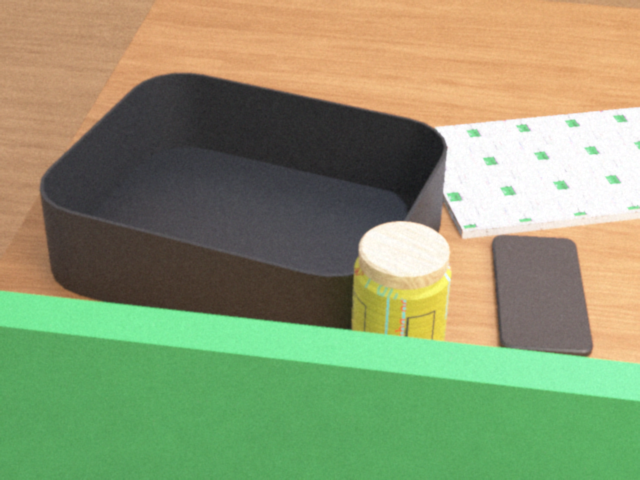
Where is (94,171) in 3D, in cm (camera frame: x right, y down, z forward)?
(-19.8, -6.0, 108.9)

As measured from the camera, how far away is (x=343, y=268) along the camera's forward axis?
1048 millimetres

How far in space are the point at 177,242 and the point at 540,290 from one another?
30.3 cm

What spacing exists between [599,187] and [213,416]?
0.743m

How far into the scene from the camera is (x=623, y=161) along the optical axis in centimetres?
117.9

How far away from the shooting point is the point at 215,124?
117.5cm

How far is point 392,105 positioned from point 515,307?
1.132ft

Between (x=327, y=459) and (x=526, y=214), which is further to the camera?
(x=526, y=214)

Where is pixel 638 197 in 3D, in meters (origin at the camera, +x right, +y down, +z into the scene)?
(0.291, -0.039, 1.130)

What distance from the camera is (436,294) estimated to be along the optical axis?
2.761ft

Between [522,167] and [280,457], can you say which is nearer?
[280,457]

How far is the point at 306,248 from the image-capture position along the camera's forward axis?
3.509 ft

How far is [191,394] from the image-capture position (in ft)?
1.532

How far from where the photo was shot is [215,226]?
109.3 centimetres

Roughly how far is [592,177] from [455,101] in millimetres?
192

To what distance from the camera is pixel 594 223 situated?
1113 millimetres

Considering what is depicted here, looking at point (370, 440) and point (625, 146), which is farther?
point (625, 146)

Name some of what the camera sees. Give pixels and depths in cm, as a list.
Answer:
- bin [234, 199]: 112.8 cm
